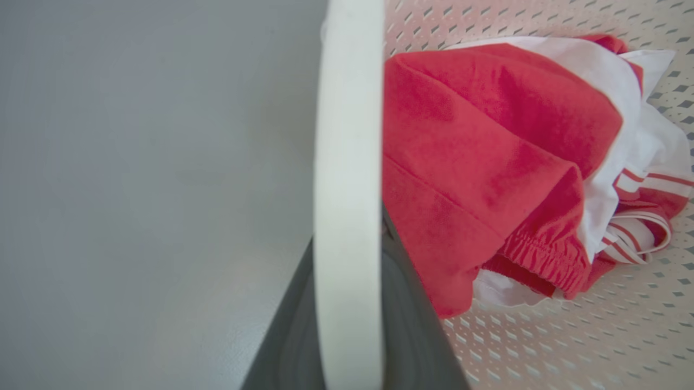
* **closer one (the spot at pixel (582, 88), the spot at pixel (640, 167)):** the spot at pixel (582, 88)
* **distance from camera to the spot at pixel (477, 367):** 136 millimeters
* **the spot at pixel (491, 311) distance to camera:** 175 millimeters
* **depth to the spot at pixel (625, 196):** 169 millimeters
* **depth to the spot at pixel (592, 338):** 146 millimeters
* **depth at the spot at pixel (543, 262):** 140 millimeters
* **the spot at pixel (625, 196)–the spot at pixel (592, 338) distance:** 96 millimeters
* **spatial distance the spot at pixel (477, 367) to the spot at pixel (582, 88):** 151 millimeters
